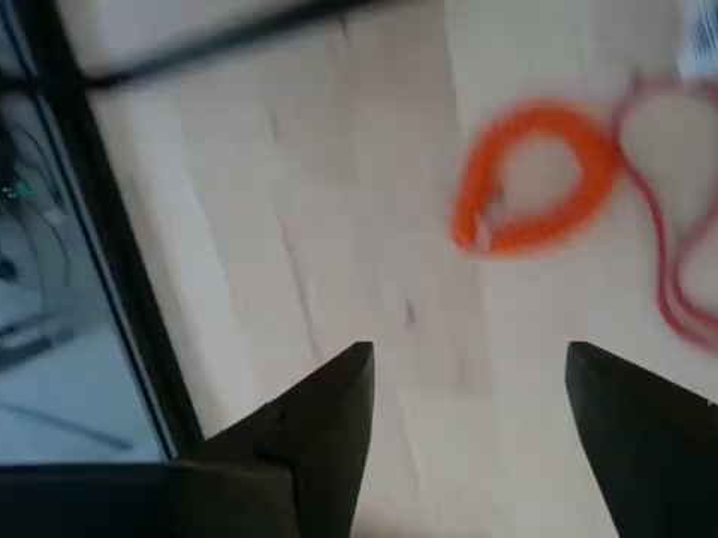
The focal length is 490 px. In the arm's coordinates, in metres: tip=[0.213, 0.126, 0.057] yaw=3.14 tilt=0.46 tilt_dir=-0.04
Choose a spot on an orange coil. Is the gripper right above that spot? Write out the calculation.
Orange coil: pixel (548, 118)
Spot straight below the gripper: (543, 269)
Offset right in the image: about -0.001 m
Offset up in the image: about 0.050 m
Image right, in the arm's axes = (cos(yaw), sin(yaw)) = (cos(3.14), sin(3.14)) = (-1.000, 0.002)
Image up, in the arm's axes = (-sin(yaw), cos(yaw)) = (-0.002, -1.000)
Move = offset right * image right + offset up * image up = -0.001 * (-1.000, 0.002) + 0.050 * (-0.002, -1.000) = (0.001, -0.050) m
Target = tip + move = (0.213, 0.126) + (0.001, -0.050) = (0.214, 0.076) m
Distance to move = sqrt(0.001^2 + (-0.050)^2) = 0.050 m
Lined up (within 0.02 m)? 0.050 >= 0.02, so no
